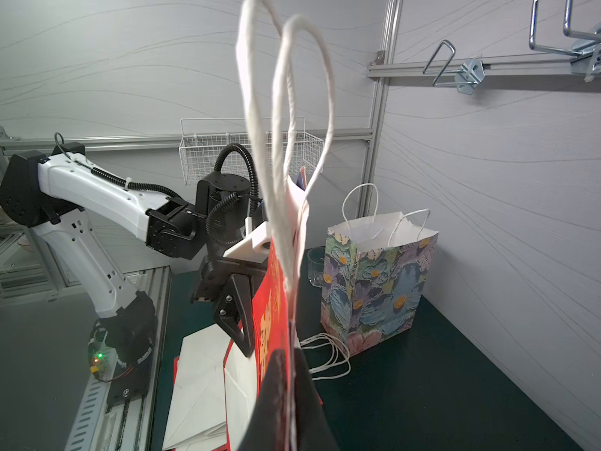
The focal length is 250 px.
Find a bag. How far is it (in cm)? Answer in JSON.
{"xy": [376, 235], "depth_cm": 60.5}
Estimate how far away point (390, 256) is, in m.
0.504
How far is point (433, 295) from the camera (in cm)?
76.1
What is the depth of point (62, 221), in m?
0.414
